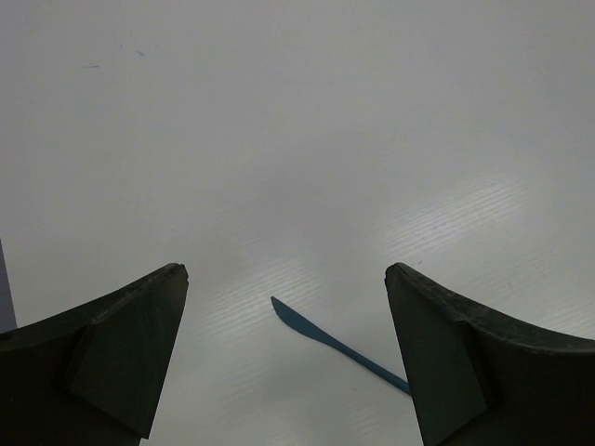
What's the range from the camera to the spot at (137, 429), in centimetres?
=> 10.5 centimetres
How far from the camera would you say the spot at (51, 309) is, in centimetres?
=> 32.5 centimetres
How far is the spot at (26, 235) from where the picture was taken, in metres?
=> 0.343 metres
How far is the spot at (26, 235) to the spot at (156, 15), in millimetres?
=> 273 millimetres
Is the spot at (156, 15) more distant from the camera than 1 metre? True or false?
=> false
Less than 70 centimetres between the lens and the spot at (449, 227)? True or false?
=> true
